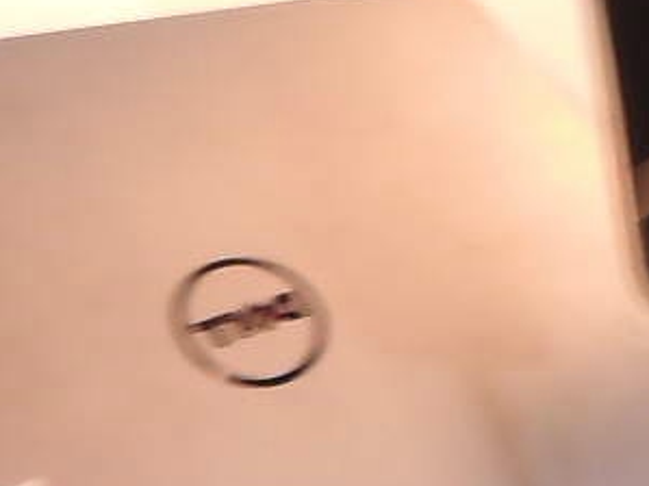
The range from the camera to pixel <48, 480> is 0.229 meters.
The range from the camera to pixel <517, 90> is 0.361 meters.
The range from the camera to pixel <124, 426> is 0.241 meters.
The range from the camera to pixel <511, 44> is 0.377 meters.
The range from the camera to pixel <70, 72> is 0.302 meters.
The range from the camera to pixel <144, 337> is 0.257 meters.
